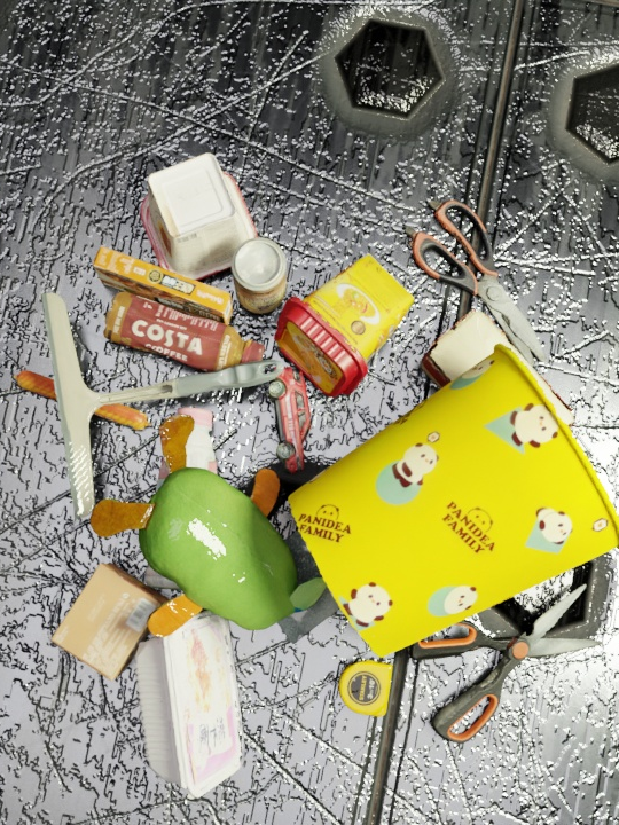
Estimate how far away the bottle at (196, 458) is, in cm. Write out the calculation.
Edge pixels: (207, 408), (154, 588)
Physical size parallel to the image plane ≈ 20.4 cm
Size in pixels = √((207 − 154)² + (588 − 408)²) = 188 px
Focal length ≈ 1050 px
Distance from the camera = focal length × physical size ÷ size in pixels = 1050 × 20.4 ÷ 188 = 113.9 cm
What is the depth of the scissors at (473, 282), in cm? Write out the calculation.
Edge pixels: (416, 231), (546, 362)
Physical size parallel to the image plane ≈ 21.2 cm
Size in pixels = √((546 − 416)² + (362 − 231)²) = 185 px
Distance from the camera = focal length × physical size ÷ size in pixels = 1050 × 21.2 ÷ 185 = 120.3 cm
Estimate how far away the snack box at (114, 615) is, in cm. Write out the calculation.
Edge pixels: (135, 578), (80, 661)
Physical size parallel to the image plane ≈ 10.5 cm
Size in pixels = √((135 − 80)² + (661 − 578)²) = 100 px
Distance from the camera = focal length × physical size ÷ size in pixels = 1050 × 10.5 ÷ 100 = 110.2 cm
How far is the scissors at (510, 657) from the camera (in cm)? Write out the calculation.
Edge pixels: (412, 647), (584, 593)
Physical size parallel to the image plane ≈ 19.5 cm
Size in pixels = √((584 − 412)² + (647 − 593)²) = 180 px
Distance from the camera = focal length × physical size ÷ size in pixels = 1050 × 19.5 ÷ 180 = 113.8 cm
